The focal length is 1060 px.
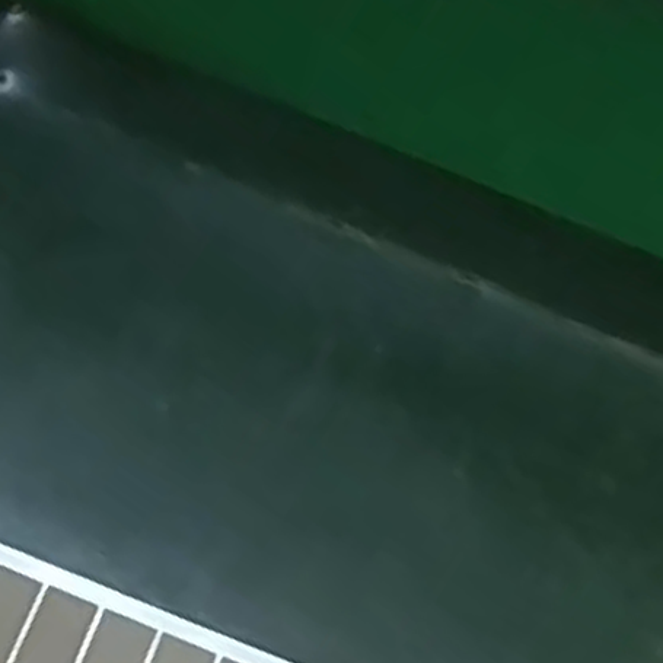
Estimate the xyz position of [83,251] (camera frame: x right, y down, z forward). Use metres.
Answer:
(-0.098, -0.032, 0.412)

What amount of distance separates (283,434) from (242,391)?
0.023m

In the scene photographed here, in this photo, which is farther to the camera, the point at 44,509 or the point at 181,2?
the point at 181,2

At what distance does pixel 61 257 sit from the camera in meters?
0.411

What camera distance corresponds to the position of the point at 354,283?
1.354ft

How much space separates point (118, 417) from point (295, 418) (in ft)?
0.215

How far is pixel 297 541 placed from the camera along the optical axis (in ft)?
1.237

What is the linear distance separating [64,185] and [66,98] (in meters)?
0.040

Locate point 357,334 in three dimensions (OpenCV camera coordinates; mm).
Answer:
(10, 1, 405)

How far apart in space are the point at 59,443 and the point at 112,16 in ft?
0.631

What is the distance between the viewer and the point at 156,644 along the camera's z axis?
0.356 meters

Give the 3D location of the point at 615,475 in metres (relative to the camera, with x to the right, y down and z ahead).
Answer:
(0.102, 0.052, 0.394)

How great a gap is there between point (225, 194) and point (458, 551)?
164 millimetres

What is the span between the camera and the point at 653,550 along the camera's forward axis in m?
0.387

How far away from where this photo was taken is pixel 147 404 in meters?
0.389

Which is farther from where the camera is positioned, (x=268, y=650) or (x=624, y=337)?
(x=624, y=337)

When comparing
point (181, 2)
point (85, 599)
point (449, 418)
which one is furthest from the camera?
point (181, 2)

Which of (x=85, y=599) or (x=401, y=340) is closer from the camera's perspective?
(x=85, y=599)

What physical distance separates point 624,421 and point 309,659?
0.471 ft

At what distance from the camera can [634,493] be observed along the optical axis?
392mm

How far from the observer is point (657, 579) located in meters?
0.384

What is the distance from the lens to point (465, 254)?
0.416 metres

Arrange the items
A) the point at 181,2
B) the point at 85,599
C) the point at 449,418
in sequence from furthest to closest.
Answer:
the point at 181,2 → the point at 449,418 → the point at 85,599
